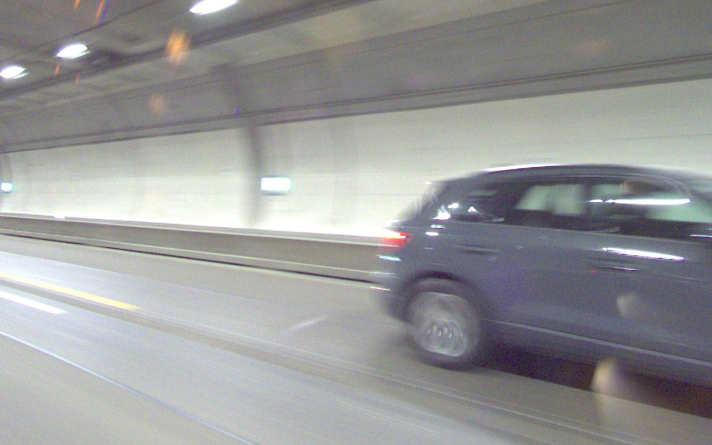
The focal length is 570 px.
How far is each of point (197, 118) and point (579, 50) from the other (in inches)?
460

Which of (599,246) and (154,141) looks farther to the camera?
(154,141)

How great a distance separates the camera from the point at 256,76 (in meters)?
15.3

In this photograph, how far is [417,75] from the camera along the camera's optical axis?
12.6m

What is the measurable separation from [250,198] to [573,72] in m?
9.76

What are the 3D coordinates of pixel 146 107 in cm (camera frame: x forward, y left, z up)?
(1899, 714, 381)

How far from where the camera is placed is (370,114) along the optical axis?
545 inches

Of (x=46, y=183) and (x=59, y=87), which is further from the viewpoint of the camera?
(x=46, y=183)

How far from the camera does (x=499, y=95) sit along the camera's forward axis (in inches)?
464

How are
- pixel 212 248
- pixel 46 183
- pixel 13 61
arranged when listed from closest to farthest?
pixel 212 248, pixel 13 61, pixel 46 183

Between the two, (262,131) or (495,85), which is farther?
(262,131)

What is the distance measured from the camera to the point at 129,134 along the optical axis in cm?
2054

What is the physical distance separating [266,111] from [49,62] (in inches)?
262

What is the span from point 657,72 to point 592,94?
1118 mm

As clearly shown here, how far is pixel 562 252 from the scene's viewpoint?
400 cm

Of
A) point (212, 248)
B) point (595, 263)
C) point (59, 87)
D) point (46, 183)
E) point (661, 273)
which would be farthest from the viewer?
point (46, 183)

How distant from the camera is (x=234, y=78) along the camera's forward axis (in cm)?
1582

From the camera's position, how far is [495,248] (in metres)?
4.25

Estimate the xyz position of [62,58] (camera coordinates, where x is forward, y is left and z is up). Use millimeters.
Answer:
(15624, 8353, 4519)

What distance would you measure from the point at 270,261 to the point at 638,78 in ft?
23.4

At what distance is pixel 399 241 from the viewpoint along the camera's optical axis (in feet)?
15.5

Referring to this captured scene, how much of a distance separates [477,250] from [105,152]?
20997 millimetres

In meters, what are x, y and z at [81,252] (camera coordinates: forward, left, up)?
(12.39, 6.03, -0.64)
